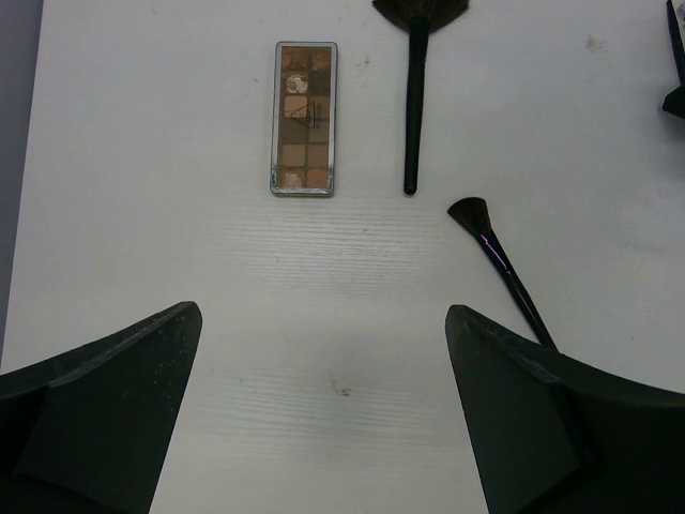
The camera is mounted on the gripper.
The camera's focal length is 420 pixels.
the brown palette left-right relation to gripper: left
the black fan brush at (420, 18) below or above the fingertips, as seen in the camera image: above
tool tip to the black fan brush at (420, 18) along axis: 11.6 inches
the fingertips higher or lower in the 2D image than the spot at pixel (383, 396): higher
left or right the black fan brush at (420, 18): right
